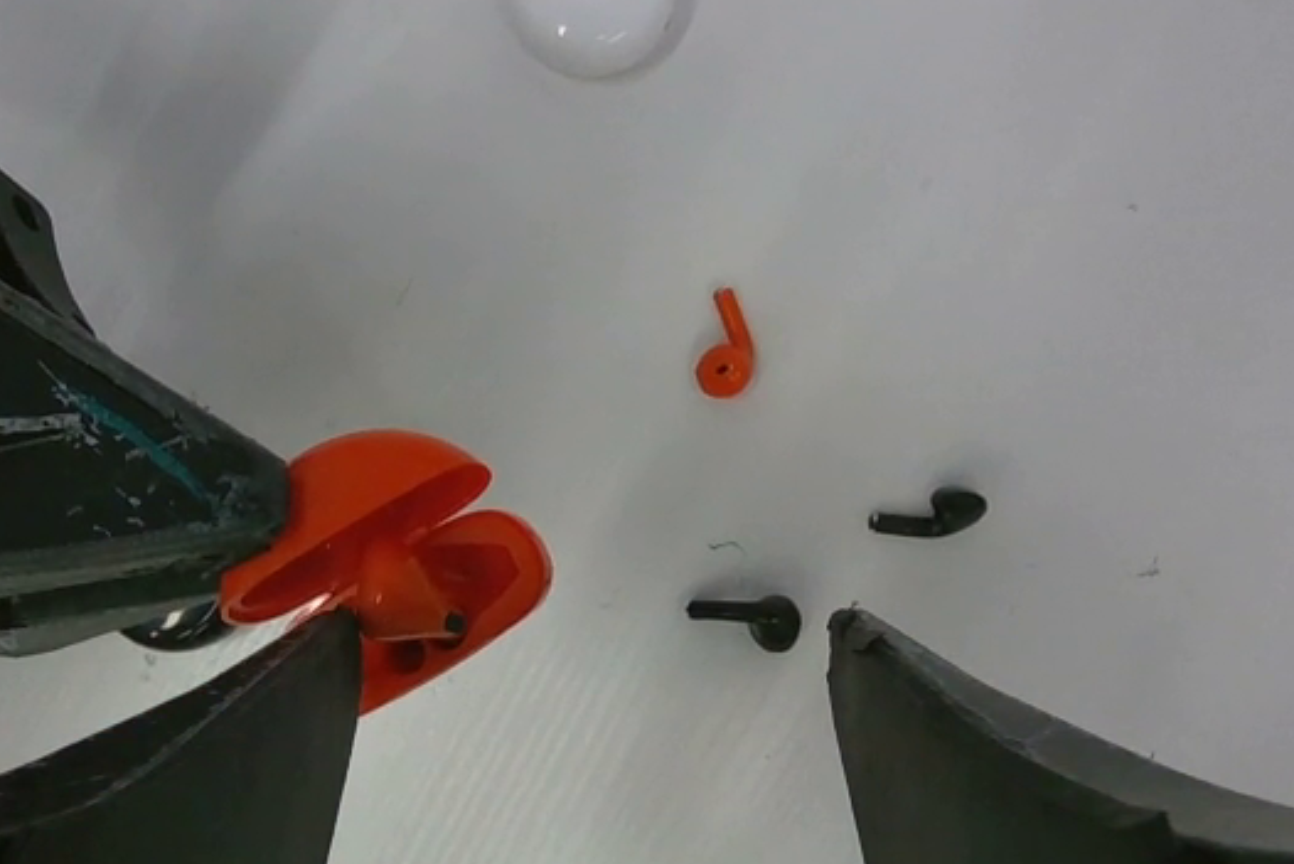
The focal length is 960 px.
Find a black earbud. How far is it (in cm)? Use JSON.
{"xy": [958, 505], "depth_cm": 27.2}
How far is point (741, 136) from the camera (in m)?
0.286
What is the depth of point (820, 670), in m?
0.283
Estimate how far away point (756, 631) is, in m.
0.277
